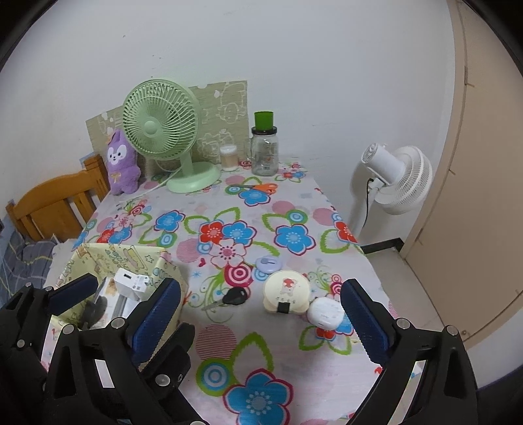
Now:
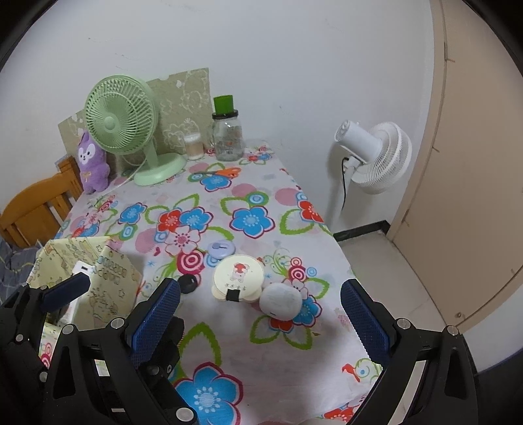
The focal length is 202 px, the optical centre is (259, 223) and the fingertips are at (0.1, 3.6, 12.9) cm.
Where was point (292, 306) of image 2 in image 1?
[336, 318]
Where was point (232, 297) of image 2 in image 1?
[282, 309]
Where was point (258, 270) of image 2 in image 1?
[304, 285]
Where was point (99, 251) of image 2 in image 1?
[147, 261]
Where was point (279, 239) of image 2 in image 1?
[321, 257]
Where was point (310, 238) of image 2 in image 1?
[347, 257]
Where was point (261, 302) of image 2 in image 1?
[309, 314]
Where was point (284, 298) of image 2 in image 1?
[330, 310]
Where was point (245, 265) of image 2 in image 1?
[293, 280]
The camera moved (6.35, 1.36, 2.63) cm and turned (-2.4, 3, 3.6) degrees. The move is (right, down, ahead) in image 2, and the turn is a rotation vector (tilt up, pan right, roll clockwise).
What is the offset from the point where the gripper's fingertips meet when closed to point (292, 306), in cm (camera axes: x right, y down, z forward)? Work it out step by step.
Match in image 1: (336, 318)
Lens distortion: too large to triangulate
Depth by eye ≈ 22.9 cm
Right of the camera ≈ 3.9 cm
Down from the camera ≈ 10.1 cm
Offset = (right, down, depth) - fingertips = (3.9, 10.1, 22.9) - (0.1, 3.6, 12.9) = (3.8, 6.5, 10.0) cm
Between the fingers? no
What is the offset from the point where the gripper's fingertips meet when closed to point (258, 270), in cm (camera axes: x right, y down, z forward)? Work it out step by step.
Match in image 1: (304, 285)
Lens distortion: too large to triangulate
Depth by eye ≈ 28.3 cm
Right of the camera = (x - centre x) * depth / focal length = (258 - 259) * 28.3 / 202 = -0.1 cm
Down from the camera = (y - centre y) * depth / focal length = (270 - 223) * 28.3 / 202 = 6.6 cm
Offset = (right, down, depth) - fingertips = (-0.1, 6.6, 28.3) - (0.1, 3.6, 12.9) = (-0.2, 3.0, 15.4) cm
Between the fingers? no
